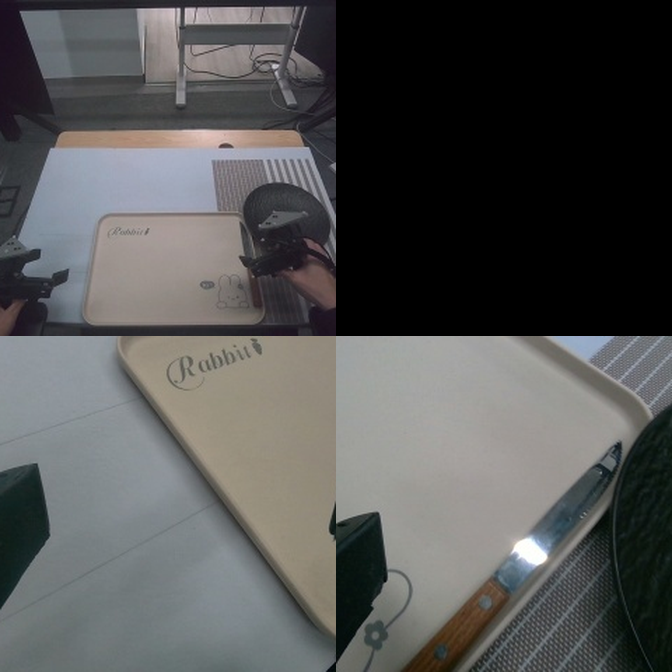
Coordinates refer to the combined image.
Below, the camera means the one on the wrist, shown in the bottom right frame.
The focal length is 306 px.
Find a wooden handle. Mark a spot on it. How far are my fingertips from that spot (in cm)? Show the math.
Where the fingertips would meet: pixel (530, 521), depth ≈ 11.2 cm
Wooden handle: pixel (462, 626), depth ≈ 13.8 cm
Forward = object depth - fingertip depth = 13.8 - 11.2 = 2.6 cm
Right of the fingertips ≈ -2.9 cm
Down from the fingertips ≈ 5.0 cm
Straight-line distance = √(forward² + right² + down²) = √(2.6² + (-2.9)² + 5.0²) = 6.3 cm
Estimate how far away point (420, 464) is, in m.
0.173
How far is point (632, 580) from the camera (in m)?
0.131
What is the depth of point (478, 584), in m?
0.151
